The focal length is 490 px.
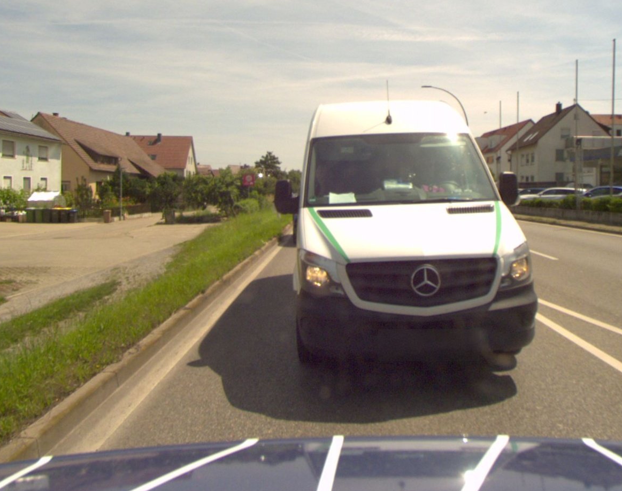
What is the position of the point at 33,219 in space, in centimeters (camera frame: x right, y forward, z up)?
(-1942, 3569, 202)

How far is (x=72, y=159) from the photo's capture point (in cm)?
5190

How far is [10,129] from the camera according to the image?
38358 mm

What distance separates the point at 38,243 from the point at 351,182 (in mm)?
20114

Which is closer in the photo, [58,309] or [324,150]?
[324,150]

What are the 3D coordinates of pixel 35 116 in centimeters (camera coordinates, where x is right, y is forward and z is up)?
(-2837, 5109, 1352)

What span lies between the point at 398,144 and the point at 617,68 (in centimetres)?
1791

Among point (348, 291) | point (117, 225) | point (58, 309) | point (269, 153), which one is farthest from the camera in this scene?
point (269, 153)

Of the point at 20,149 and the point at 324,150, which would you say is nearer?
the point at 324,150

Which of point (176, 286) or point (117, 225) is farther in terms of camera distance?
point (117, 225)

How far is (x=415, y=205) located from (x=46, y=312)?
23.9ft

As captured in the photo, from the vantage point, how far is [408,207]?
4469 millimetres

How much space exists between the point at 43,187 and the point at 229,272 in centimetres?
3858

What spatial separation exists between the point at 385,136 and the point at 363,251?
1.77 m

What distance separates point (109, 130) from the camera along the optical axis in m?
67.0

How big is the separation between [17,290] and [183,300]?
6344 millimetres

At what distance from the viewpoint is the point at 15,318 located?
880cm

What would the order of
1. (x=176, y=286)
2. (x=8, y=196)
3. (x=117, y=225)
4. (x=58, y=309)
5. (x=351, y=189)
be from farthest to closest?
(x=8, y=196)
(x=117, y=225)
(x=58, y=309)
(x=176, y=286)
(x=351, y=189)

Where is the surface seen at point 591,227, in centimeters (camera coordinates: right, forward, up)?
(1016, 1702, 66)

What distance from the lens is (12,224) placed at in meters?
35.1

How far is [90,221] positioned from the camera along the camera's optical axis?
36455 millimetres

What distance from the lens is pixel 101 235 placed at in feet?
86.9

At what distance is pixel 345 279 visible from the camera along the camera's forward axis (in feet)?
11.5
